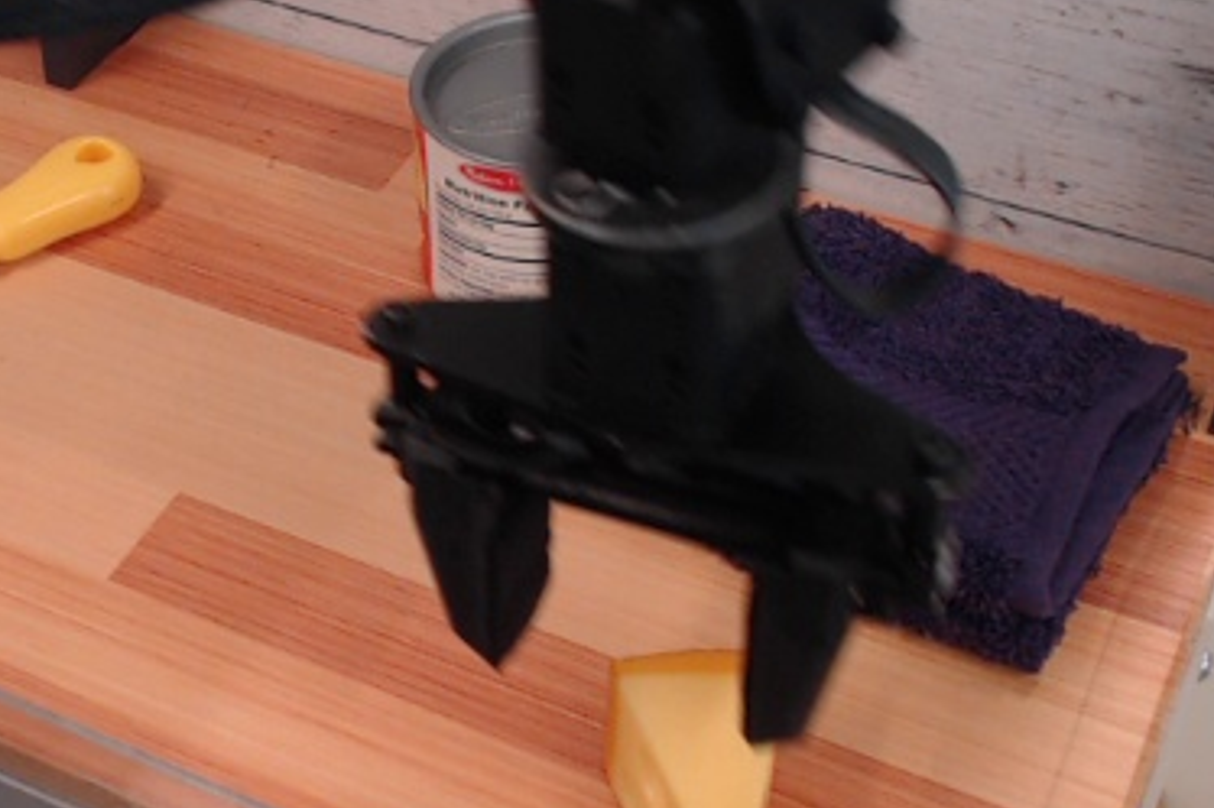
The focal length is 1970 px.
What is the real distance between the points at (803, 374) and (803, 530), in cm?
2.6
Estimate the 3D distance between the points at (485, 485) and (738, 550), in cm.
4.5
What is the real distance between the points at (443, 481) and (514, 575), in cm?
3.4
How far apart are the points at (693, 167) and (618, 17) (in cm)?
2.4
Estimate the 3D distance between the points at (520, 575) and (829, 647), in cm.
6.8
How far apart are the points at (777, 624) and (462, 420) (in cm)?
6.4
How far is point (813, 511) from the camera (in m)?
0.317
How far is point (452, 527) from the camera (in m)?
0.347
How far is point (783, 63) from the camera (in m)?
0.270
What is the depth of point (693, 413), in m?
0.309
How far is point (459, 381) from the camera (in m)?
0.345
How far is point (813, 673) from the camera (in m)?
0.328
